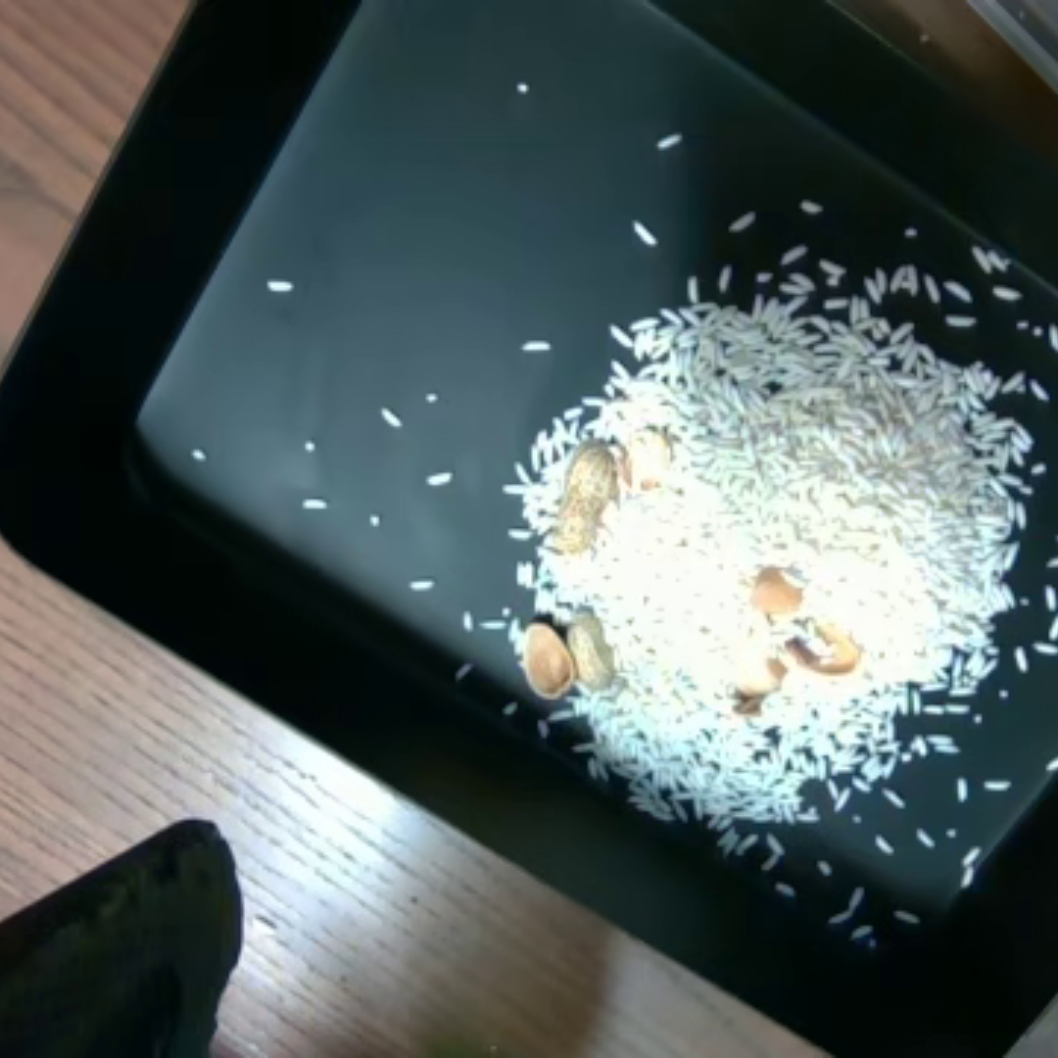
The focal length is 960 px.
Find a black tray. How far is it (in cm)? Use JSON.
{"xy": [292, 324], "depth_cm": 23.4}
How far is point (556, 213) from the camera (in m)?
0.226
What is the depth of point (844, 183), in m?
0.222
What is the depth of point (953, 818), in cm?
25.3
